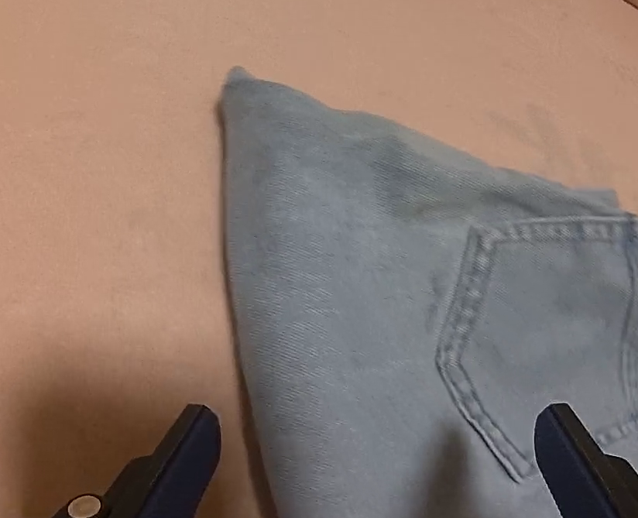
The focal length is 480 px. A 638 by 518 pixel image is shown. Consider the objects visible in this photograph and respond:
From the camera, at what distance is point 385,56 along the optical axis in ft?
0.759

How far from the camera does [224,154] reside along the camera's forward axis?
0.552 feet

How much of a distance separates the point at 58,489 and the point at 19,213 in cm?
8.1

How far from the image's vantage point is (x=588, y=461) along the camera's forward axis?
74 millimetres

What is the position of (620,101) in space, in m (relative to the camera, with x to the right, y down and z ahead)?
(0.254, -0.142, 0.350)

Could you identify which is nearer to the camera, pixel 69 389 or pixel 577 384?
pixel 69 389

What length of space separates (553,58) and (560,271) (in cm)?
25.2

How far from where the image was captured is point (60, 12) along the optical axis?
16.9cm

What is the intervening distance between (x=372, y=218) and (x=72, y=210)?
0.307 ft

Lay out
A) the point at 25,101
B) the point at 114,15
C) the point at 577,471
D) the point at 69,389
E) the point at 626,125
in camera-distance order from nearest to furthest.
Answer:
1. the point at 577,471
2. the point at 69,389
3. the point at 25,101
4. the point at 114,15
5. the point at 626,125

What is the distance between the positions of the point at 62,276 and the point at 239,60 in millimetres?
114

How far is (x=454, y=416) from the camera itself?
129 mm

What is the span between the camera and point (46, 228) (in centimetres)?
13.2

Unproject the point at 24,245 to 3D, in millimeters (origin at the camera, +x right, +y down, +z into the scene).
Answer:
(-88, -5, 128)

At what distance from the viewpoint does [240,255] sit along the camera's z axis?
14.3 centimetres

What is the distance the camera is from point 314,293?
134 millimetres

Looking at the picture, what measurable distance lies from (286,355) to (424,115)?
14.3cm

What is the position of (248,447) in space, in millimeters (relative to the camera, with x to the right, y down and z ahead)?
(-20, 52, 129)

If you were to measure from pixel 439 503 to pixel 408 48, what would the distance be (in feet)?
0.720

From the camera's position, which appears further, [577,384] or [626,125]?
[626,125]

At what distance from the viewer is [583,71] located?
0.339m

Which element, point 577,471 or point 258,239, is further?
point 258,239

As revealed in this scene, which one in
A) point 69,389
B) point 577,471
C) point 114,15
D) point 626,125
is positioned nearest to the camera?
point 577,471
